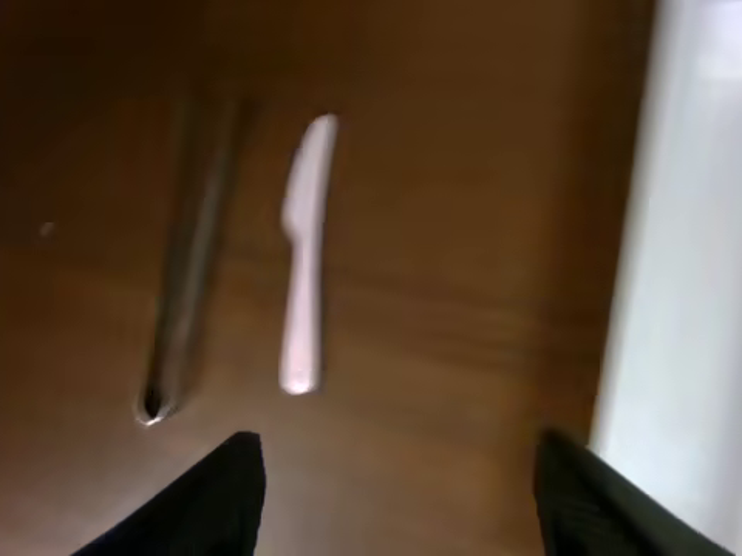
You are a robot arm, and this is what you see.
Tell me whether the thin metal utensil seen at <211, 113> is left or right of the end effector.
left

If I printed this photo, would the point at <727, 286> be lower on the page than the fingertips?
no

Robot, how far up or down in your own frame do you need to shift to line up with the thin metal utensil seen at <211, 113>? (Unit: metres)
up by 0.022

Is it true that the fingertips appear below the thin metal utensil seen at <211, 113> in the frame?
yes

